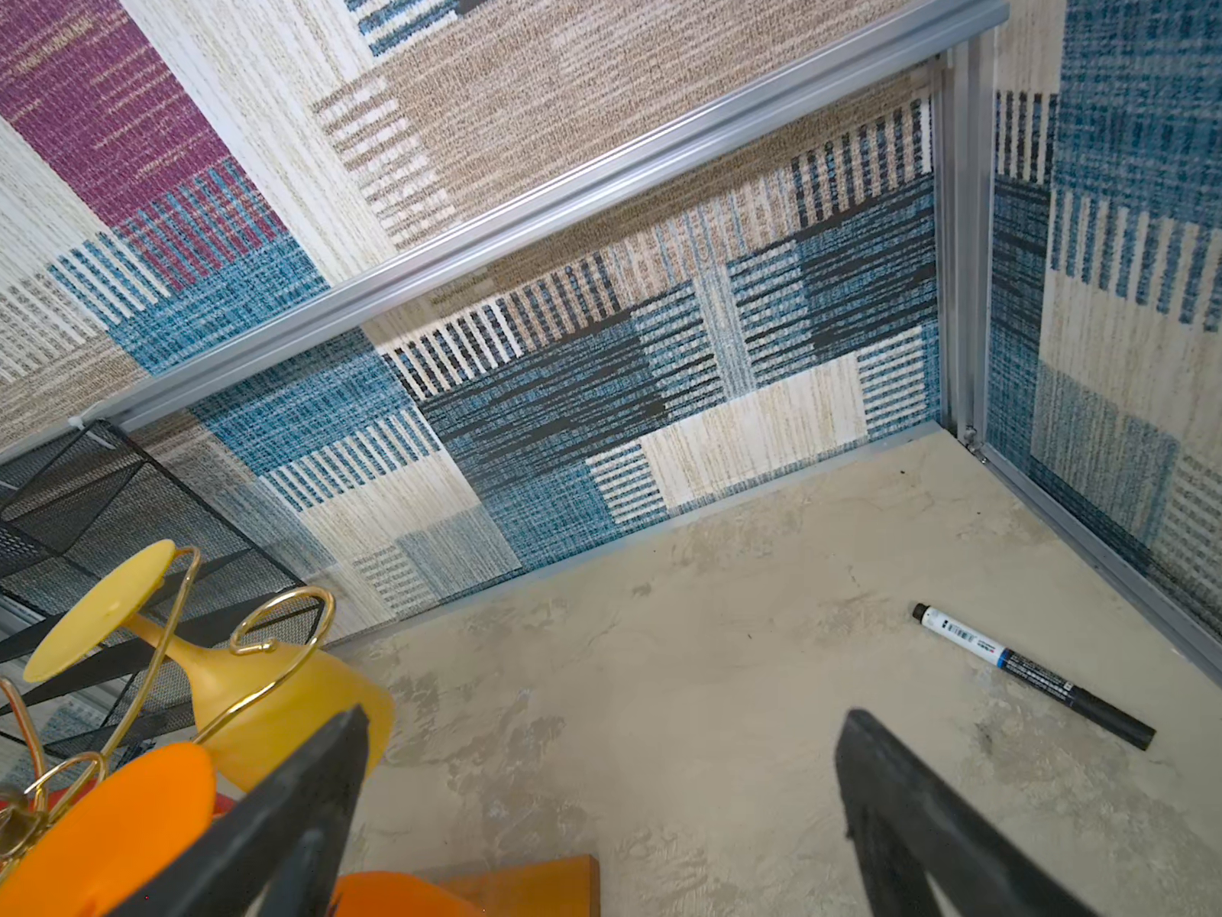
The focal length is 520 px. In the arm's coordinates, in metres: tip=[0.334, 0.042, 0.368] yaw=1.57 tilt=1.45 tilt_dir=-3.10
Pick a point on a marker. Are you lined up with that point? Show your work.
Marker: at (1003, 657)
Spot straight below the gripper: below the image
Offset right in the image ≈ 0.191 m
Offset up in the image ≈ 0.184 m
Image right, in the arm's axes = (cos(yaw), sin(yaw)) = (cos(1.57), sin(1.57)) = (0.001, 1.000)
Image up, in the arm's axes = (-sin(yaw), cos(yaw)) = (-1.000, 0.001)
Move = offset right × image right + offset up × image up = 0.191 × (0.001, 1.000) + 0.184 × (-1.000, 0.001) = (-0.184, 0.191) m
New position = tip + move = (0.334, 0.042) + (-0.184, 0.191) = (0.150, 0.233) m
Length of the move = √((-0.184)² + 0.191²) = 0.265 m
Lined up (within 0.02 m)? 0.265 ≥ 0.02, so no
